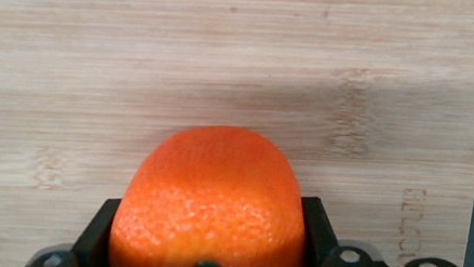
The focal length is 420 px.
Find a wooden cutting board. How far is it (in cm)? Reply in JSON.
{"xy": [41, 77], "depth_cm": 16.5}
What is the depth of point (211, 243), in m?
0.12
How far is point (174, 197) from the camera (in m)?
0.12
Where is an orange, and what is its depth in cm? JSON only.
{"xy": [207, 244], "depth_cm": 11.5}
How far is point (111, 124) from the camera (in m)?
0.17
